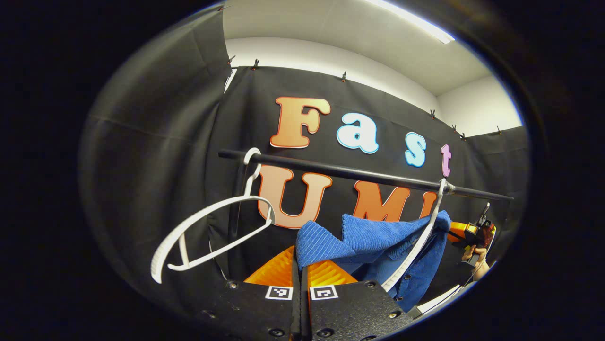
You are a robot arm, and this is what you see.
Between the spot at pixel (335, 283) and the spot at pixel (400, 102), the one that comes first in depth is the spot at pixel (335, 283).
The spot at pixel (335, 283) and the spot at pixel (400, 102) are 107.7 centimetres apart.
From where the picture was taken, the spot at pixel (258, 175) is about 61.6 centimetres away.
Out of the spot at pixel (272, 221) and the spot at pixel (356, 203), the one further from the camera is the spot at pixel (356, 203).
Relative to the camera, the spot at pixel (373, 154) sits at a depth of 65.9 centimetres.
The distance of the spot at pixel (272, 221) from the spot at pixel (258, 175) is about 28.7 centimetres.
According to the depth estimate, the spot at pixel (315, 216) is 60.7 centimetres from the camera.
